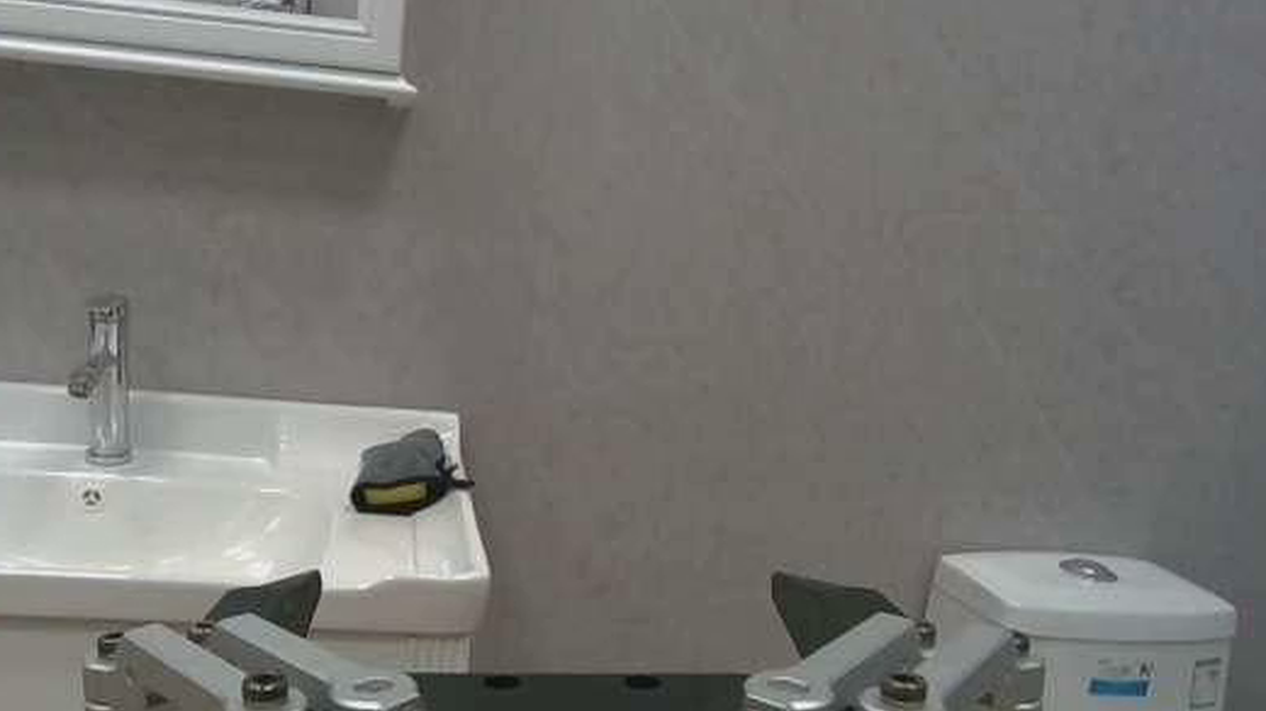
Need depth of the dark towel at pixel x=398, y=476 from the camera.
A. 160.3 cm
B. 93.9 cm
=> B. 93.9 cm
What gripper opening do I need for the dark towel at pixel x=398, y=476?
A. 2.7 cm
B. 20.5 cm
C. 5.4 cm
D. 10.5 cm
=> D. 10.5 cm
